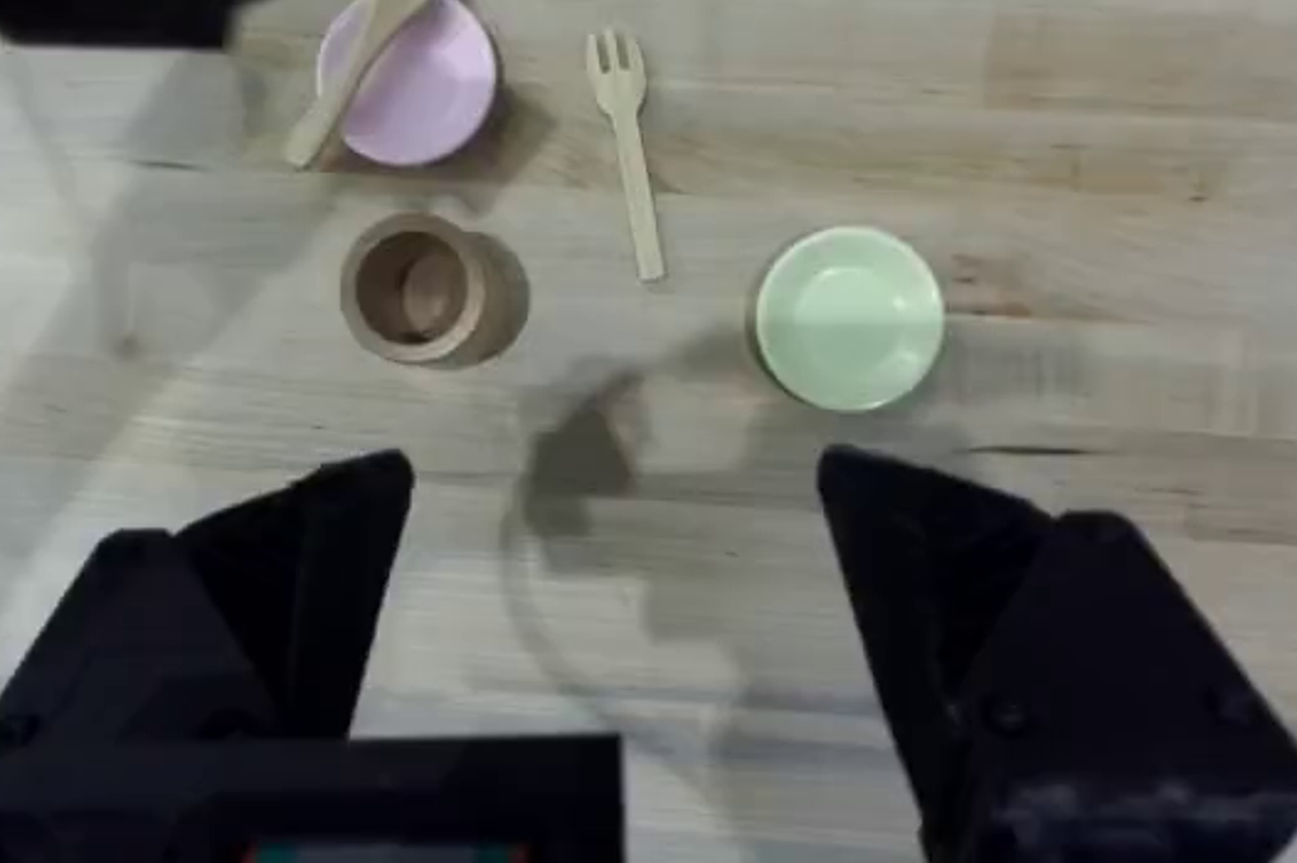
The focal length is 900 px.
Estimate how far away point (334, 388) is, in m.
0.41
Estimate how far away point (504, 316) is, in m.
0.38
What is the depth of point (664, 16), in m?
0.40
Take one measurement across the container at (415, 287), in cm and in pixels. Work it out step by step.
Physical span ≈ 5.7 cm
Opposite edges: (426, 366), (441, 219)
Apparent span = √((441 − 426)² + (366 − 219)²) = 148 px
